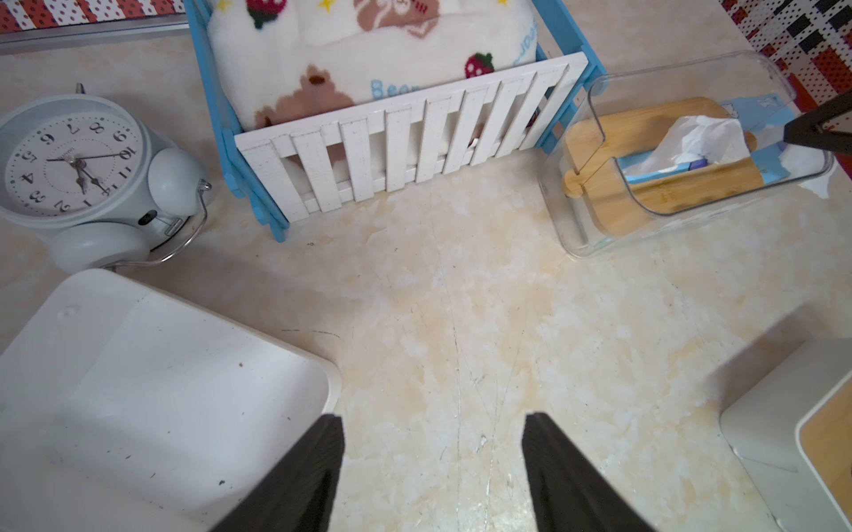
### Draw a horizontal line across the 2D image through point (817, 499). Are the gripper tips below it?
No.

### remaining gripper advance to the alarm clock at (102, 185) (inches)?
6.2 in more.

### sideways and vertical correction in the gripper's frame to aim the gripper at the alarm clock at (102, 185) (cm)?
Move the gripper 24.0 cm left and 3.7 cm up.

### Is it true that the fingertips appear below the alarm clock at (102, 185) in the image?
Yes.

